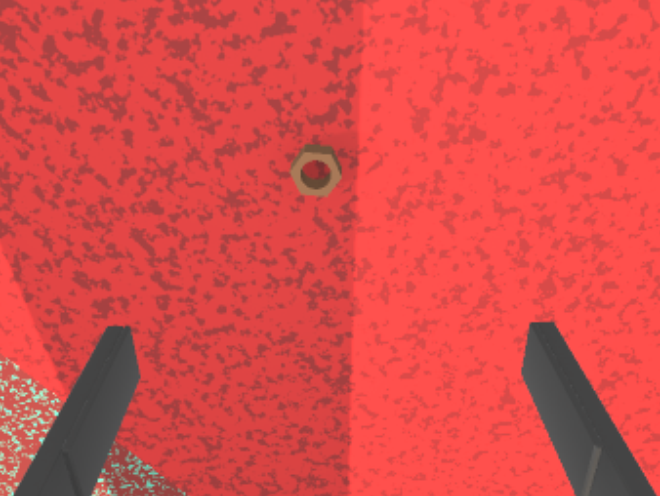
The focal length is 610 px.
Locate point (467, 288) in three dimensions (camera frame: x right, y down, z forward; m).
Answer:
(0.045, 0.013, 0.198)

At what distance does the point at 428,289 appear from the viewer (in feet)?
0.653

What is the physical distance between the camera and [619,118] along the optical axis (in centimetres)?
16.9

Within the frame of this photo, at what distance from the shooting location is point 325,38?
160mm

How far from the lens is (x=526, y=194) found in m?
0.181

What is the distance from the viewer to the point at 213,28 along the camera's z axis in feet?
0.521

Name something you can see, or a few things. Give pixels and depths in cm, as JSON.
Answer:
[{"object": "nut", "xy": [311, 184], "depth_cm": 17.6}]

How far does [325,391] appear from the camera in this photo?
0.223 meters

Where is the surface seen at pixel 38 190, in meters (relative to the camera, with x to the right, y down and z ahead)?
(-0.088, -0.017, 0.183)

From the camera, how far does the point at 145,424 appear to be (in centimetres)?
23.4

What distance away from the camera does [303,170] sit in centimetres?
17.9
